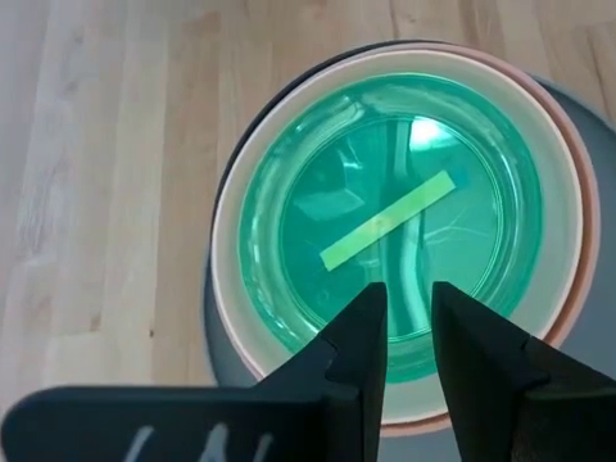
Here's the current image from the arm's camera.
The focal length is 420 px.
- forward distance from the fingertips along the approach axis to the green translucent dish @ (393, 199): 11.3cm
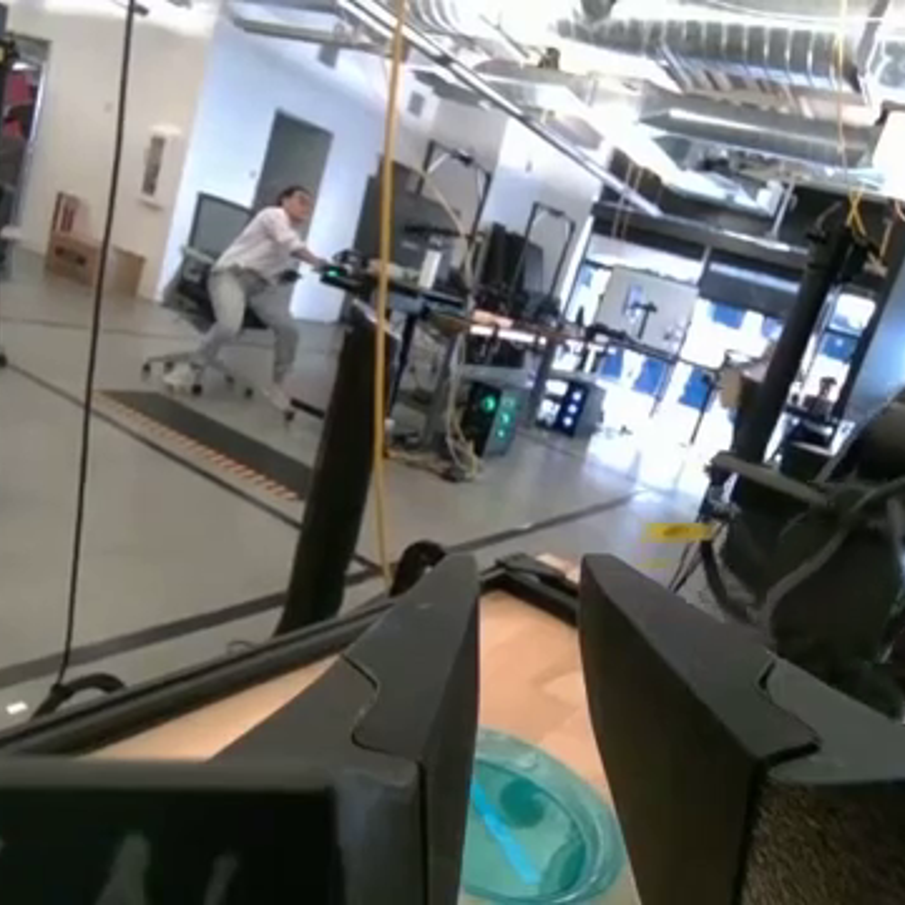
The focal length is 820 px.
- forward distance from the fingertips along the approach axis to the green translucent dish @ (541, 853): 26.7cm
